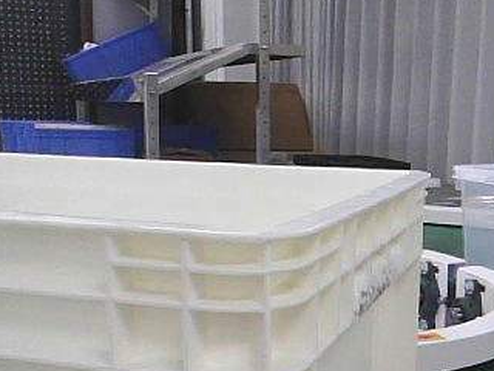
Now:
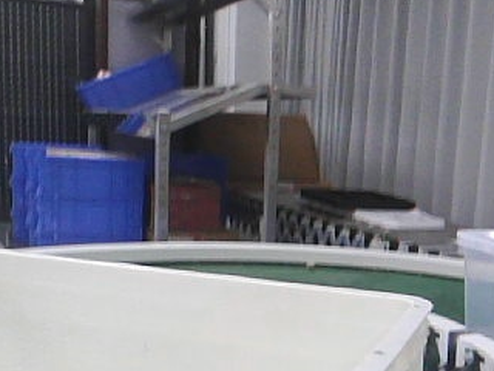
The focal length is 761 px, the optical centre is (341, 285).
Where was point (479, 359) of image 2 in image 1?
[479, 288]
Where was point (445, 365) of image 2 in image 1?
[445, 300]
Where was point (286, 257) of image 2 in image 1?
hidden
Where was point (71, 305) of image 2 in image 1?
[53, 205]
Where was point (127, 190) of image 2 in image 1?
hidden
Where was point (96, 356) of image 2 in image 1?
hidden
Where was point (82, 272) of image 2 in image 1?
[63, 170]
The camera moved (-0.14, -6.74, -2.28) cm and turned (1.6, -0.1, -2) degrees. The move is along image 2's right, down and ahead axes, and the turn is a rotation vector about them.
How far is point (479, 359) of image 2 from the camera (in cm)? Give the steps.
In image 1: (479, 288)
Lens distortion: small
Without the rotation = (479, 288) rotated by (-1.6, 0.1, 2) degrees = (480, 314)
Shift in y = 314 - 359 = -45 px
Pixels from centre = 314 - 285 = 29 px
Depth = (focal length * move down - pixels from centre * move ahead) / shift = (761 * (-6.74) - 29 * (-2.28)) / (-45) = (-5129.14 - (-66.12)) / (-45) = -5063.02 / (-45) = 112.5 cm
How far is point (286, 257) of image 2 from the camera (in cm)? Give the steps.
In image 1: hidden, so can't triangulate
Depth ≈ 187.6 cm
